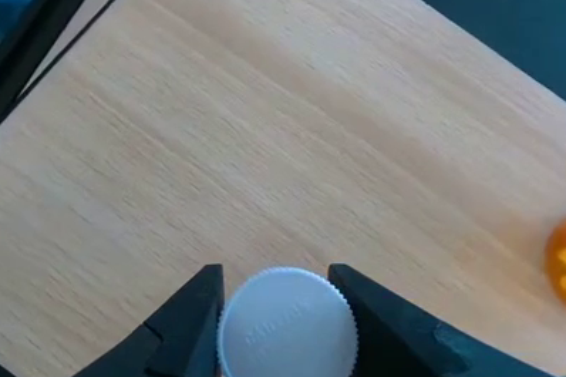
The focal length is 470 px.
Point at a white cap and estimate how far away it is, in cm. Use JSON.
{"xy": [289, 327], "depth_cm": 8.5}
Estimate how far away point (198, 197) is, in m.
0.157
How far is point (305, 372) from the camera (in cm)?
8.3
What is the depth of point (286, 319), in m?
0.086
